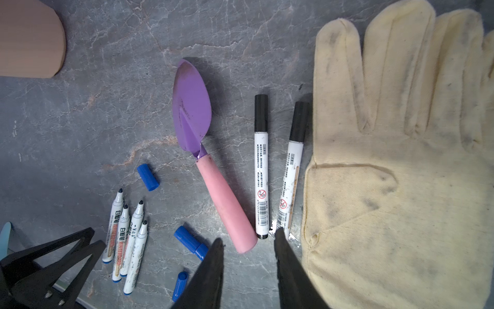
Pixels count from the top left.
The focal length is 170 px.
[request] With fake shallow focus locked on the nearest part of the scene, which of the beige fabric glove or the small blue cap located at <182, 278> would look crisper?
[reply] The beige fabric glove.
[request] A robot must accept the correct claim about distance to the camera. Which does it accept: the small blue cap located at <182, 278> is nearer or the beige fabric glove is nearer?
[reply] The beige fabric glove is nearer.
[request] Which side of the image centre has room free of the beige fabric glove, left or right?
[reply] Left.
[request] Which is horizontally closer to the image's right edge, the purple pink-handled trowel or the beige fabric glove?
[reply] The beige fabric glove.
